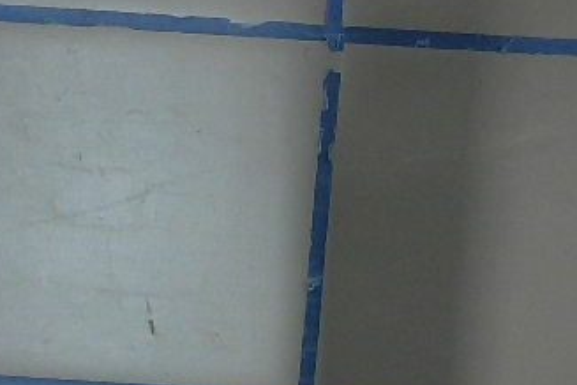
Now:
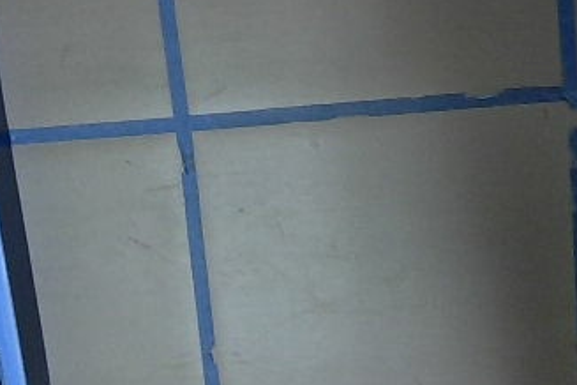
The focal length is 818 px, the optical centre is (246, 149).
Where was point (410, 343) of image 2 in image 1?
[145, 265]
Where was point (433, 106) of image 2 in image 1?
[194, 28]
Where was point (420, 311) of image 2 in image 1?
[159, 235]
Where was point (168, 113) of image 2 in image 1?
out of view
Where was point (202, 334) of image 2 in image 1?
out of view
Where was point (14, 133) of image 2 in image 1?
out of view
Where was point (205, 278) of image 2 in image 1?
out of view
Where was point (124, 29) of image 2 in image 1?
out of view
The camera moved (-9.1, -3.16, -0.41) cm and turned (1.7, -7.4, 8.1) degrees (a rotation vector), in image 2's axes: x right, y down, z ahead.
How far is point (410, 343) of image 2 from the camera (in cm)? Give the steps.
Match in image 1: (145, 265)
Lens distortion: small
With the camera's turn undone = (145, 265) rotated by (-1.7, 7.4, -8.1) degrees = (270, 295)
Parallax in x = 270 - 410 = -140 px
Pixels from centre = 270 - 246 = 24 px
Depth = (focal length * move right - pixels from centre * move ahead) / parallax = (818 * (-9.1) - 24 * (-0.41)) / (-140) = (-7443.8 - (-9.84)) / (-140) = -7433.96 / (-140) = 53.1 cm
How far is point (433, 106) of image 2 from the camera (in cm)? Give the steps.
Match in image 1: (194, 28)
Lens distortion: small
With the camera's turn undone = (194, 28) rotated by (-1.7, 7.4, -8.1) degrees = (285, 54)
Parallax in x = 285 - 433 = -148 px
Pixels from centre = 285 - 246 = 39 px
Depth = (focal length * move right - pixels from centre * move ahead) / parallax = (818 * (-9.1) - 39 * (-0.41)) / (-148) = (-7443.8 - (-15.99)) / (-148) = -7427.81 / (-148) = 50.2 cm
